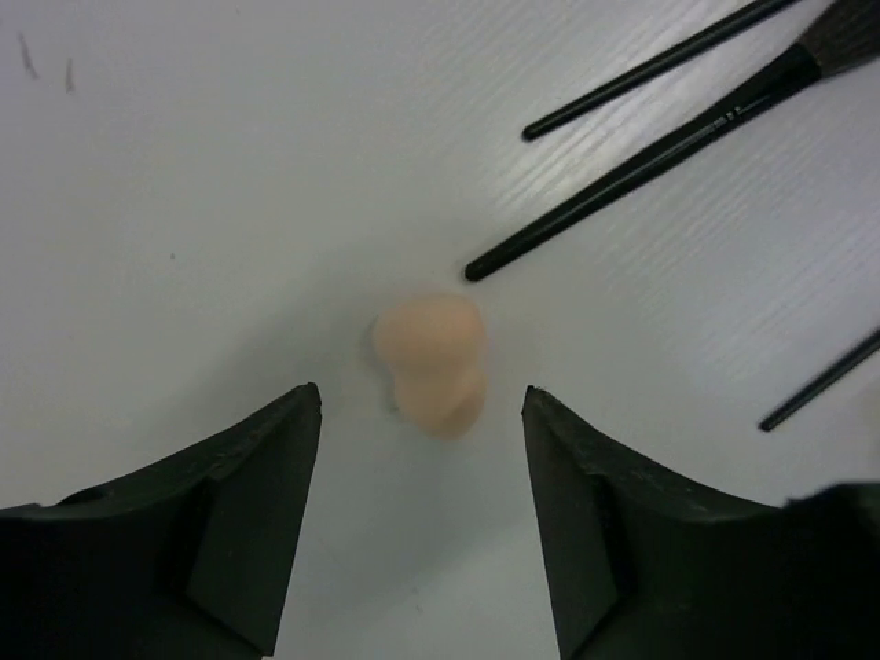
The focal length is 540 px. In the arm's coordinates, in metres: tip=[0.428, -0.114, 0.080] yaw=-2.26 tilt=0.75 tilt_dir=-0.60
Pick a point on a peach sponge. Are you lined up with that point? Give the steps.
Peach sponge: at (433, 363)
Where the gripper would land if it went straight down: (434, 371)
Error right in the picture ≈ 0.000 m
Error up in the picture ≈ 0.003 m
Picture right, in the arm's axes = (cos(yaw), sin(yaw)) = (cos(-2.26), sin(-2.26)) = (-0.636, -0.772)
Picture up, in the arm's axes = (-sin(yaw), cos(yaw)) = (0.772, -0.636)
Move = error right × picture right + error up × picture up = 0.000 × (-0.636, -0.772) + 0.003 × (0.772, -0.636) = (0.002, -0.002) m
Target = tip + move = (0.428, -0.114) + (0.002, -0.002) = (0.430, -0.116) m
Length of the move = √(0.002² + (-0.002)²) = 0.003 m
Lined up (within 0.02 m)? 0.003 < 0.02, so yes
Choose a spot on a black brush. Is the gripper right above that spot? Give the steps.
Black brush: at (646, 157)
Where the gripper would land if it went straight down: (434, 371)
Error right in the picture ≈ 0.077 m
Error up in the picture ≈ 0.074 m
Picture right, in the arm's axes = (cos(yaw), sin(yaw)) = (cos(-2.26), sin(-2.26)) = (-0.636, -0.772)
Picture up, in the arm's axes = (-sin(yaw), cos(yaw)) = (0.772, -0.636)
Move = error right × picture right + error up × picture up = 0.077 × (-0.636, -0.772) + 0.074 × (0.772, -0.636) = (0.008, -0.107) m
Target = tip + move = (0.428, -0.114) + (0.008, -0.107) = (0.436, -0.221) m
Length of the move = √(0.008² + (-0.107)²) = 0.107 m
Lined up (within 0.02 m)? 0.107 ≥ 0.02, so no
